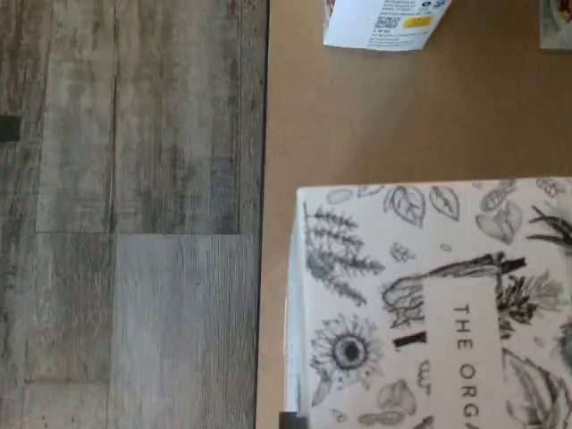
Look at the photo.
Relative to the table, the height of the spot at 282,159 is 0.0 inches.
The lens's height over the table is 11.7 inches.
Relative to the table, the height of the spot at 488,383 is 7.4 inches.
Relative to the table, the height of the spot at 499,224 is 7.3 inches.
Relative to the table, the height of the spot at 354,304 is 7.2 inches.
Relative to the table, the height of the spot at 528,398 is 7.4 inches.
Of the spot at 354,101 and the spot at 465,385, the spot at 354,101 is lower.
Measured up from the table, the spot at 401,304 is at 7.3 inches.
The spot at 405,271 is 7.3 inches above the table.
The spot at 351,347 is 7.3 inches above the table.
